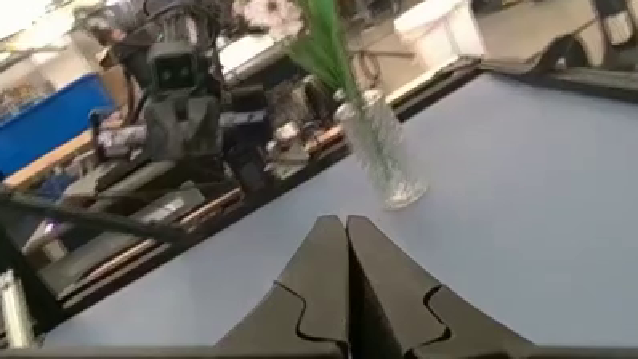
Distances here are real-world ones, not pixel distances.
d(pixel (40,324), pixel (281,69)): 75 centimetres.
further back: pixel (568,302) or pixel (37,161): Pixel (37,161).
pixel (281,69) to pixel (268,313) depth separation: 116 centimetres.
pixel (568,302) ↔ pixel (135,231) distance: 58 centimetres.
